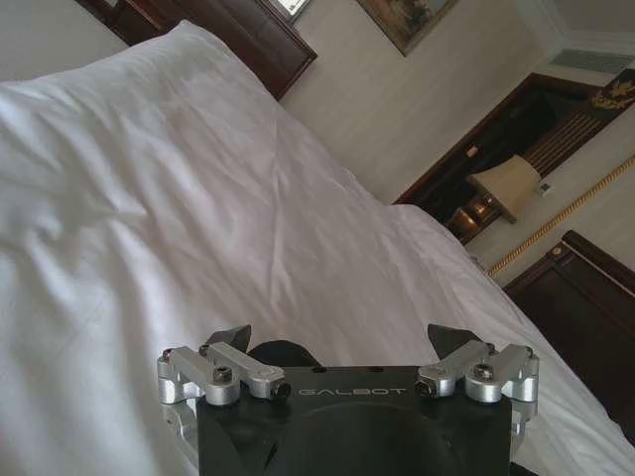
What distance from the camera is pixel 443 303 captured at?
3.252ft

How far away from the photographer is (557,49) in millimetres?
3373

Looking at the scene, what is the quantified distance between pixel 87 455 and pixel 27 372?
49 millimetres

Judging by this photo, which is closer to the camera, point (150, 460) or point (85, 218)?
point (150, 460)

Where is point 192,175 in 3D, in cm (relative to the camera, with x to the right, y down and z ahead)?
(-14.5, -7.9, 44.7)

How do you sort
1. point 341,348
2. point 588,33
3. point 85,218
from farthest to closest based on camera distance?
point 588,33, point 341,348, point 85,218

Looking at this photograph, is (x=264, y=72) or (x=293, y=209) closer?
(x=293, y=209)

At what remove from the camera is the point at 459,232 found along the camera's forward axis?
8.729 ft

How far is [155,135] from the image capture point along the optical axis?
454 mm

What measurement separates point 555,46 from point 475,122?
87.3 cm

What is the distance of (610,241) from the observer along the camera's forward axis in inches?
81.87

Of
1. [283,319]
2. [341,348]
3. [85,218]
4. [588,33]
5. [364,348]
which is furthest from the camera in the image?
[588,33]

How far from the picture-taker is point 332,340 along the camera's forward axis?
437 millimetres

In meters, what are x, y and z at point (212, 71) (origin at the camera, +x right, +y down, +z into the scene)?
(-0.271, -0.438, 0.991)

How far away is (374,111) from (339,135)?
370 millimetres

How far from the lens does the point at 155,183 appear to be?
390mm

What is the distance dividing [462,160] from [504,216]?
1.187 metres

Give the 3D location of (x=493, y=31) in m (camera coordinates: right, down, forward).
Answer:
(1.471, -1.796, 3.273)

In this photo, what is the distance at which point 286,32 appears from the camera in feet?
8.712

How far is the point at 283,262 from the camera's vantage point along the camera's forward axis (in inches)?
17.77

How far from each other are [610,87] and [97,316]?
11.183 ft

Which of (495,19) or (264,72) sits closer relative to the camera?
(264,72)

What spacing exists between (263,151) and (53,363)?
59.6cm
